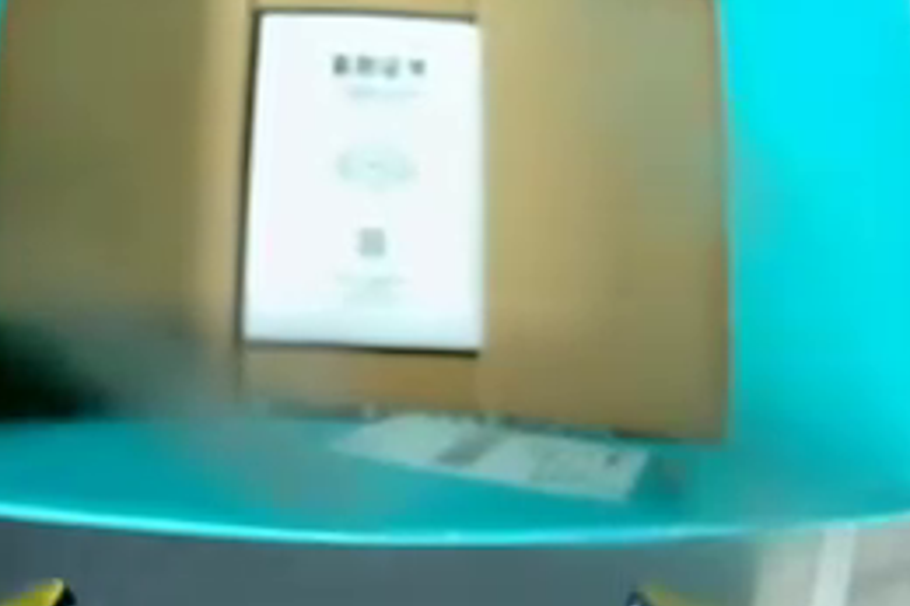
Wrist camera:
<question>Looking at the white label, how wide is it, in inches?</question>
<answer>4.3</answer>
<question>Estimate the real-world distance between the white label located at x=365, y=183 and the teal shoebox located at x=358, y=471. Report lengths in inches.</question>
<answer>6.1</answer>
